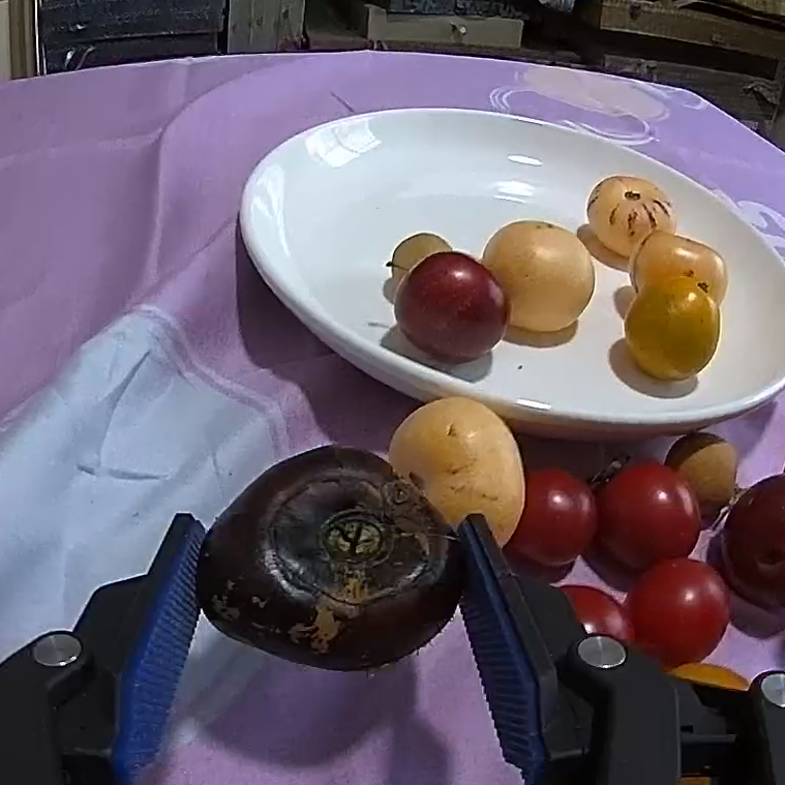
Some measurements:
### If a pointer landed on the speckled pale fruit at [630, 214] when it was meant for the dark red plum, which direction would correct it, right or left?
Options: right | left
left

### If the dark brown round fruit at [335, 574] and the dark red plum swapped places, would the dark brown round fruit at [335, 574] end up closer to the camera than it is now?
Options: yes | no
no

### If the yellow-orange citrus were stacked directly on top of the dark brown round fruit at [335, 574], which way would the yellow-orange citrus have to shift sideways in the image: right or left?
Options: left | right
left

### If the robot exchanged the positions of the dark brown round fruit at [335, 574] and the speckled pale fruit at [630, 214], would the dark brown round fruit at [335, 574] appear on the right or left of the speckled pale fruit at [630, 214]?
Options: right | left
right

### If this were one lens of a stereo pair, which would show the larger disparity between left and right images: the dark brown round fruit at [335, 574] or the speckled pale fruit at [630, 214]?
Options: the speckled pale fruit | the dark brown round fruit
the dark brown round fruit

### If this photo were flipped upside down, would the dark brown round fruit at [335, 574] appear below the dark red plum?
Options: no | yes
no

